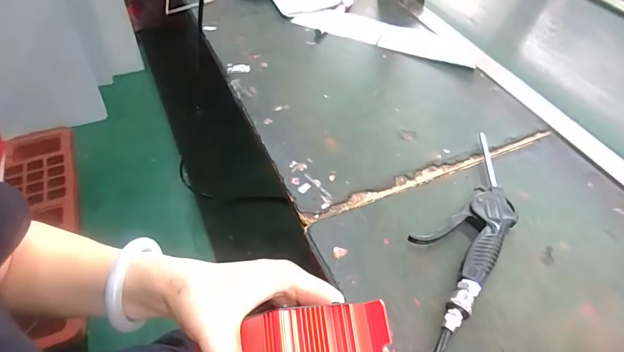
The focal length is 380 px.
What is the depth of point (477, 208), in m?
0.425
